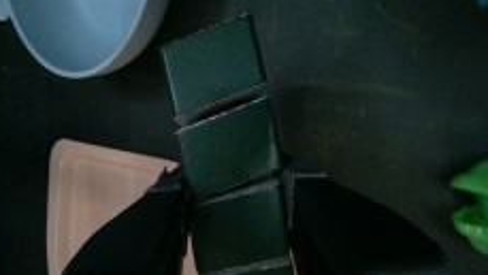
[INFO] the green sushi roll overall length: 33 mm
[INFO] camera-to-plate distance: 242 mm
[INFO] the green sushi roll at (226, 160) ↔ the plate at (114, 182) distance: 146 mm
